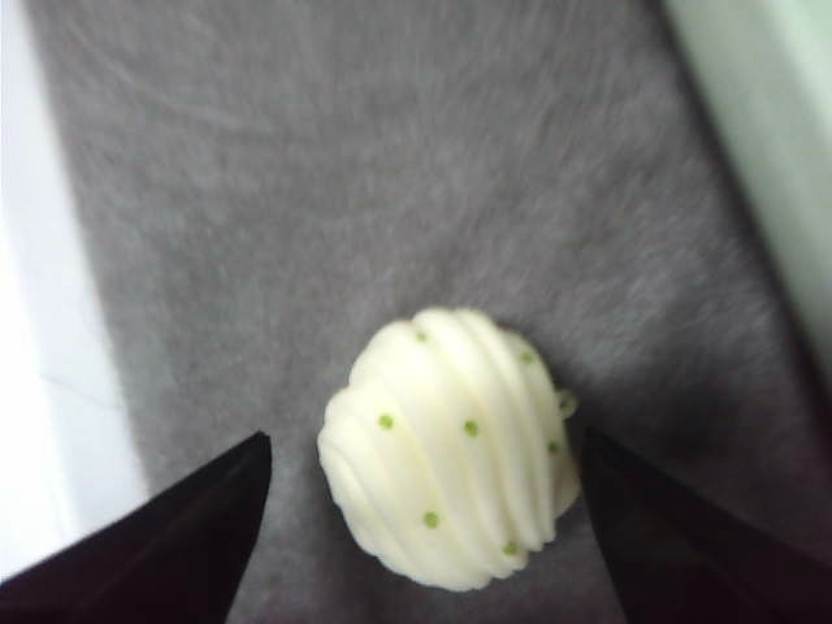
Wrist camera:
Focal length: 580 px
> gripper-frame offset to the ridged cream-white bun? Report lengths in cm. Round it.
right by 0 centimeters / up by 1 centimeter / back by 1 centimeter
